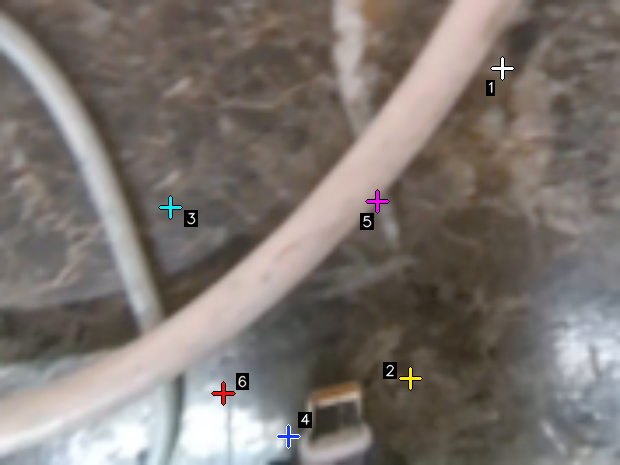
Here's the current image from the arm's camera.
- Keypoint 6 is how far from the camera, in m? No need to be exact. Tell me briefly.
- 0.11 m, roughly.
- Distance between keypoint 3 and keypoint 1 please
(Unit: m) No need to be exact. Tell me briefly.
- 0.05 m
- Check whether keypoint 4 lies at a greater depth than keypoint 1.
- yes
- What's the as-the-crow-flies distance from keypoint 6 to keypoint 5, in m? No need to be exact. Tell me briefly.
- Best guess: 0.04 m.
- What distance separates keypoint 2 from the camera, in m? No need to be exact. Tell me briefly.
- Somewhere near 0.10 m.
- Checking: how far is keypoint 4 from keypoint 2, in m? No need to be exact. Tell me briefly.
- It's about 0.02 m.
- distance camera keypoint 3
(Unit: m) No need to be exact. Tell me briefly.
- It's 0.10 m away.
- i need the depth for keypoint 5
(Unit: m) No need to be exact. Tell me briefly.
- The camera is 0.09 m from keypoint 5.
